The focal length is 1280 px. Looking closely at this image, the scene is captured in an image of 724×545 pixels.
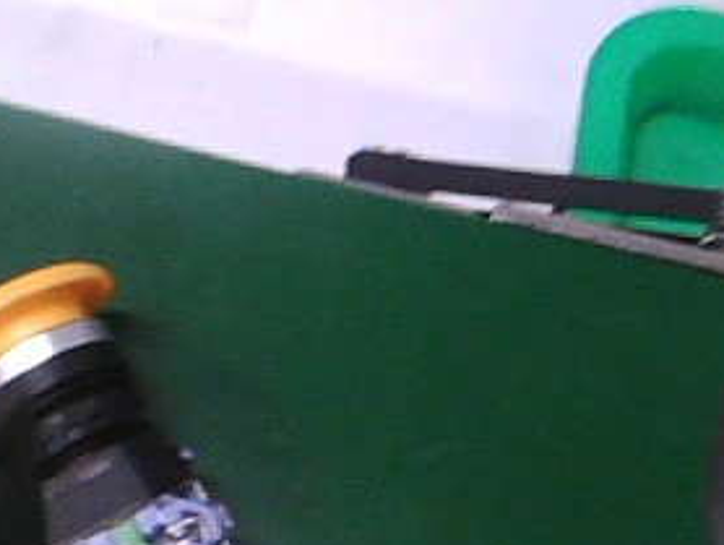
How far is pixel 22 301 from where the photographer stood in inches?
10.68

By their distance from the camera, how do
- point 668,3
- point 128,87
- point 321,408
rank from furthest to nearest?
point 668,3 > point 128,87 > point 321,408

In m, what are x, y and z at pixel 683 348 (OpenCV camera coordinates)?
(0.076, 0.018, 0.305)

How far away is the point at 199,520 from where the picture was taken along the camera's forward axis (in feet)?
0.89

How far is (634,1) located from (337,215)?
17.3cm

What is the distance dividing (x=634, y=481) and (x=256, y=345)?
0.09 metres

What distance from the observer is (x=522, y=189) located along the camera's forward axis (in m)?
0.33

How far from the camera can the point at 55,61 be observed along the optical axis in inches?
15.31

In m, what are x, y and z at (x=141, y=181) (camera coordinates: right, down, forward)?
(-0.052, -0.022, 0.304)

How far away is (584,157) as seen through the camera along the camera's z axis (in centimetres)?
36.5

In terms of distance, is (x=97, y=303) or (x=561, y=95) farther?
(x=561, y=95)

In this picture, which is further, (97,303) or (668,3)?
(668,3)

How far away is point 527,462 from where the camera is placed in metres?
0.29

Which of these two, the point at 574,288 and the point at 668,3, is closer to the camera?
the point at 574,288

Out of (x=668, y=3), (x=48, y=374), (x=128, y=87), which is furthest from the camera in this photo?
(x=668, y=3)

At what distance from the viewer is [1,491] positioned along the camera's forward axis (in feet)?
0.32

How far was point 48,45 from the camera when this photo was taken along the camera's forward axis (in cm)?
39.1

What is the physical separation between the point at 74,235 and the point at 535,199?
0.11 metres

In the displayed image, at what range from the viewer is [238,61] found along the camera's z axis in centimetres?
39.8

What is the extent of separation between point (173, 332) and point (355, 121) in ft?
0.41

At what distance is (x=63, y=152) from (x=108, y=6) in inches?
4.36

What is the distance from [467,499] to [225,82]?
16.6 cm

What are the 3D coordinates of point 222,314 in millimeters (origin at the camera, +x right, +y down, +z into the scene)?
(-32, 9, 295)
